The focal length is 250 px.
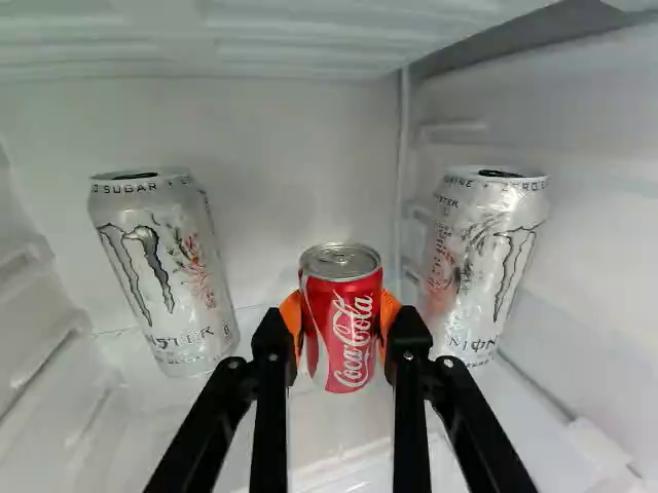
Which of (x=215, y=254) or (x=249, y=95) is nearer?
(x=215, y=254)

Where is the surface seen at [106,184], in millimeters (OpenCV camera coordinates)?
(-130, -41, 134)

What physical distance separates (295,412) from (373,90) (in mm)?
396

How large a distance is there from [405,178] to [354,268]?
18.6 centimetres

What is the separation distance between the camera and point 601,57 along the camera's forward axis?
12.0 centimetres

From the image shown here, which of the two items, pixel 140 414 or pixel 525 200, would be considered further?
pixel 140 414

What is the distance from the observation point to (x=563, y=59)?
0.136 m

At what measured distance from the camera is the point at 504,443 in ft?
0.284

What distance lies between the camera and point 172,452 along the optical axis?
0.084 metres

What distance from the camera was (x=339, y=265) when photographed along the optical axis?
0.160 m

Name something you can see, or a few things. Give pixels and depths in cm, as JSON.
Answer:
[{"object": "red can", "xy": [343, 333], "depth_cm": 15.7}]

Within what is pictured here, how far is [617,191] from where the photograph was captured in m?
0.126

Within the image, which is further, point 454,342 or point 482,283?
point 454,342

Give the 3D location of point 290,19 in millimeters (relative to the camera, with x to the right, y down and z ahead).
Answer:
(-21, -105, 105)

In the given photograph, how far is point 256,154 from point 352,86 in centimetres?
11.7

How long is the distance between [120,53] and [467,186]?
0.210 m

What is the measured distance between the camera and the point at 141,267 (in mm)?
148

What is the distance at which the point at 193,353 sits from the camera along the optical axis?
184 millimetres
